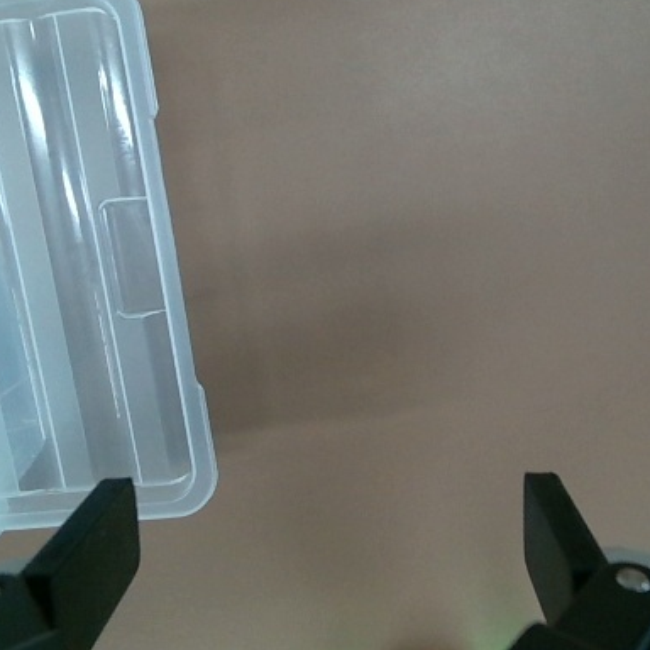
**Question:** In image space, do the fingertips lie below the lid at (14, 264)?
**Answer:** yes

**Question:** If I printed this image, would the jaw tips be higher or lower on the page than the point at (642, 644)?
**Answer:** higher

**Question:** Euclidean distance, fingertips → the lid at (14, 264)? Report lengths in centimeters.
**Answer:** ~41.7cm

